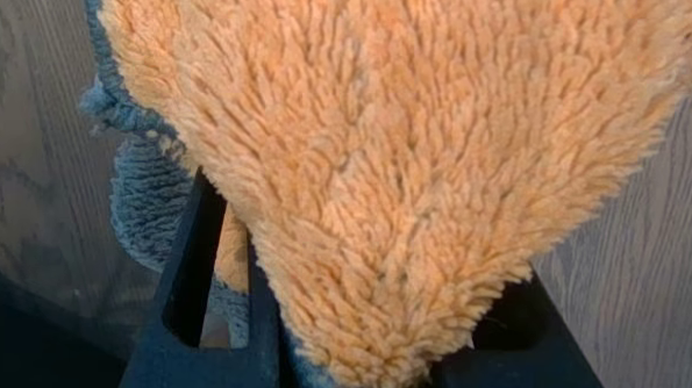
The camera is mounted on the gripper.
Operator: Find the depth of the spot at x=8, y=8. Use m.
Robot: 0.437
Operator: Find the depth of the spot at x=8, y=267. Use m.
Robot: 0.540
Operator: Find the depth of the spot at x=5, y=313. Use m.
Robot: 0.483
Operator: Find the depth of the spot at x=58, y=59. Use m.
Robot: 0.456
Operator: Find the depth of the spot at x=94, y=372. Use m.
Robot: 0.487
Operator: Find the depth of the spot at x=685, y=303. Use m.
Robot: 0.577
